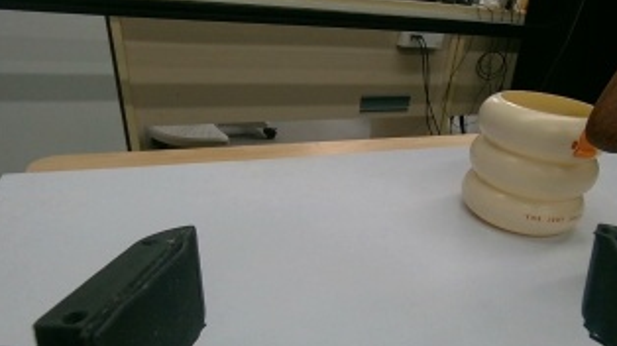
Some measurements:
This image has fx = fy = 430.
Query: How wide does the hand have to open to take the cup? I need it in millimeters. No need to be exact.
Result: 98 millimetres.
Query: I want to know how far the wooden desk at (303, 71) is from the camera. I need it in millimeters. No need to be exact.
Result: 1456 millimetres.
